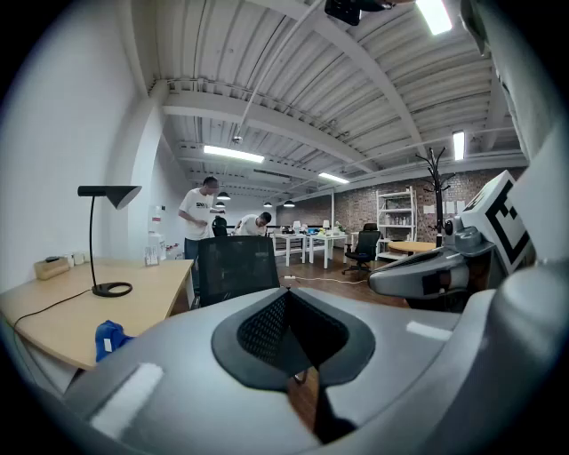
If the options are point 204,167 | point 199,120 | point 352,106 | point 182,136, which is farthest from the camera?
point 204,167

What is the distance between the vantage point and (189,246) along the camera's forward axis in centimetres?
161.0

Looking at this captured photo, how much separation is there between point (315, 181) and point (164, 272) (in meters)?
5.478

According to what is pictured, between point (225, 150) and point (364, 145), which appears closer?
point (225, 150)

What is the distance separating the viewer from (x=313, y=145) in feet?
8.077

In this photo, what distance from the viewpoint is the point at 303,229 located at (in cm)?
386.3

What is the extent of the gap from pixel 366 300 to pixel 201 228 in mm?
2476

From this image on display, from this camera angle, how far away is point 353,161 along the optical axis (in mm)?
3012

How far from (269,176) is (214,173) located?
2133 mm

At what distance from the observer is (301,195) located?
19.767 ft

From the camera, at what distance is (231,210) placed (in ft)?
16.164

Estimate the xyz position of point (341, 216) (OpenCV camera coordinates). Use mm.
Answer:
(2280, -264, 5154)

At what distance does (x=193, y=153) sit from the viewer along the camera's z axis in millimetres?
2848

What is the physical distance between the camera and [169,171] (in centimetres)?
242.6

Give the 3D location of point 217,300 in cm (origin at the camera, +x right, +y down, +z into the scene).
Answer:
(-38.7, 44.7, 65.8)

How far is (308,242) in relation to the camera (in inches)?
181.84

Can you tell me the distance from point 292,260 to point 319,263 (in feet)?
2.393

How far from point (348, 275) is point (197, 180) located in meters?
5.487

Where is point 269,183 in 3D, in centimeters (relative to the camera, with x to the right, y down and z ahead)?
(-61.4, -159.3, 526.6)

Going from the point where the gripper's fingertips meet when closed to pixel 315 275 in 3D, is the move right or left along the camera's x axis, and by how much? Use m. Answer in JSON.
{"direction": "right", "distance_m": 0.591}

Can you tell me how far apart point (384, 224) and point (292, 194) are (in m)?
3.827

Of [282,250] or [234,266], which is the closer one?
[234,266]

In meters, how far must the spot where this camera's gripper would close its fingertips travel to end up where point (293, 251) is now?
4.481

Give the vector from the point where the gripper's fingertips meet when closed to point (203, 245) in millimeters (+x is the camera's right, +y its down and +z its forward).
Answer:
(-502, 85, 622)

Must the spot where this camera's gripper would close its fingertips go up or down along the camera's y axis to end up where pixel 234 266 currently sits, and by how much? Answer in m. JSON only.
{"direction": "down", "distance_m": 0.214}

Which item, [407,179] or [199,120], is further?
[407,179]

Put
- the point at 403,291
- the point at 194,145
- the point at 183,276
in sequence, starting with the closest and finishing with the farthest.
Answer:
1. the point at 403,291
2. the point at 183,276
3. the point at 194,145
